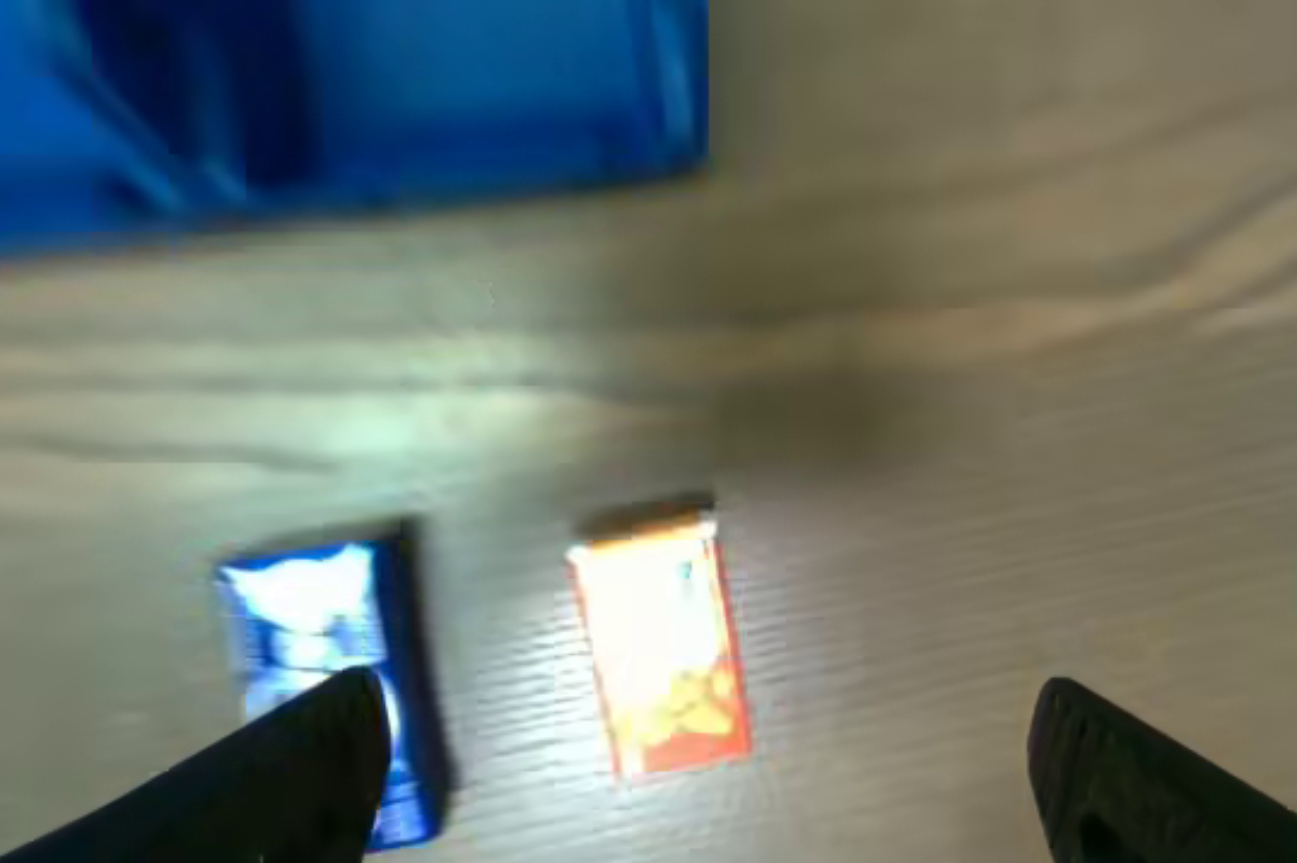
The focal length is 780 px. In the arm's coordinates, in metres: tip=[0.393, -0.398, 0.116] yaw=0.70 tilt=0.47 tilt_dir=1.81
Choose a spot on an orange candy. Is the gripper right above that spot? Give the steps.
Orange candy: at (656, 649)
Spot straight below the gripper: (628, 555)
Offset right in the picture ~ 0.007 m
Offset up in the picture ~ -0.024 m
Picture right, in the arm's axes = (cos(yaw), sin(yaw)) = (cos(0.70), sin(0.70)) = (0.765, 0.644)
Picture up, in the arm's axes = (-sin(yaw), cos(yaw)) = (-0.644, 0.765)
Move = offset right * picture right + offset up * picture up = 0.007 * (0.765, 0.644) + (-0.024) * (-0.644, 0.765) = (0.021, -0.014) m
New position = tip + move = (0.393, -0.398) + (0.021, -0.014) = (0.414, -0.412) m
Length of the move = sqrt(0.021**2 + (-0.014)**2) = 0.025 m
Lined up (within 0.02 m)? 0.025 >= 0.02, so no
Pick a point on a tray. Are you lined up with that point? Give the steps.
Tray: at (324, 97)
Spot straight below the gripper: (628, 555)
Offset right in the picture ~ -0.077 m
Offset up in the picture ~ 0.115 m
Picture right, in the arm's axes = (cos(yaw), sin(yaw)) = (cos(0.70), sin(0.70)) = (0.765, 0.644)
Picture up, in the arm's axes = (-sin(yaw), cos(yaw)) = (-0.644, 0.765)
Move = offset right * picture right + offset up * picture up = -0.077 * (0.765, 0.644) + 0.115 * (-0.644, 0.765) = (-0.133, 0.038) m
New position = tip + move = (0.393, -0.398) + (-0.133, 0.038) = (0.260, -0.360) m
Length of the move = sqrt((-0.133)**2 + 0.038**2) = 0.138 m
Lined up (within 0.02 m)? 0.138 >= 0.02, so no
